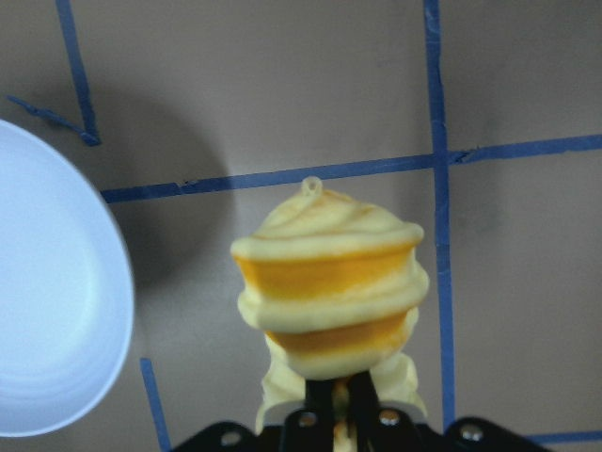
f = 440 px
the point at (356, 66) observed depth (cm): 29.5
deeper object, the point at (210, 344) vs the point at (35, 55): point at (210, 344)
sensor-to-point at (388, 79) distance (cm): 29.6
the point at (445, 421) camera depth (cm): 36.4
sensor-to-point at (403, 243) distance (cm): 14.2
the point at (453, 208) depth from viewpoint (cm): 31.7
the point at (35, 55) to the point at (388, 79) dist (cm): 24.6
